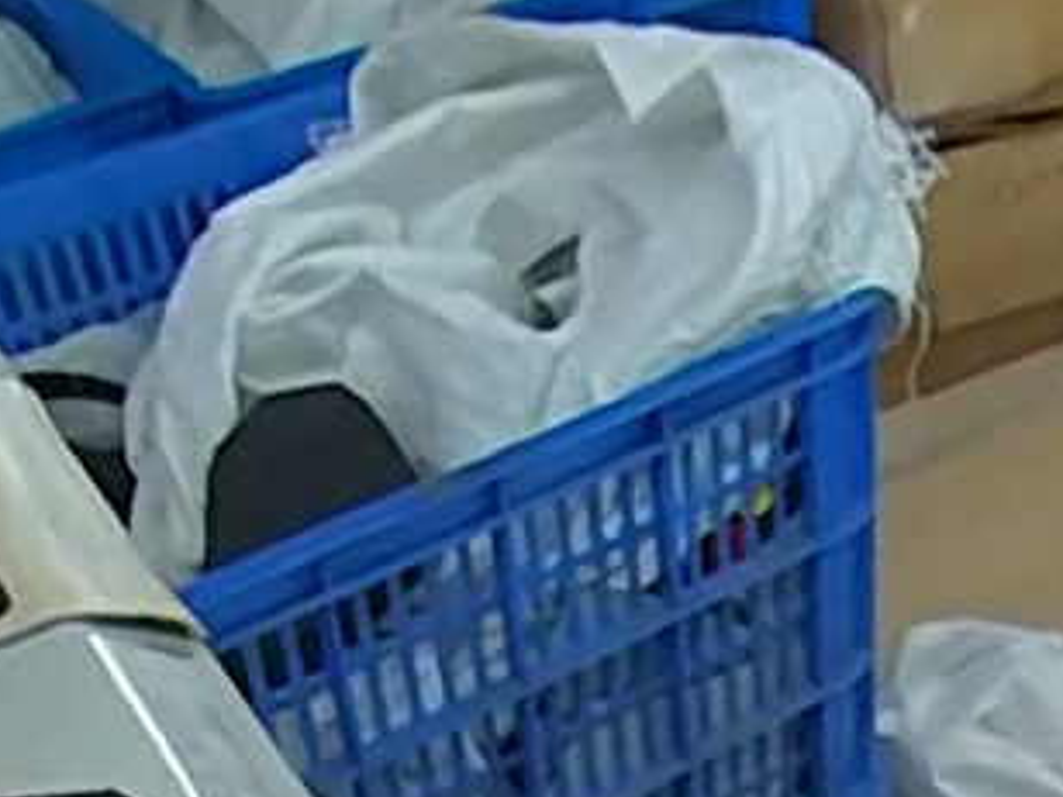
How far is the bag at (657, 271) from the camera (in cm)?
92.8
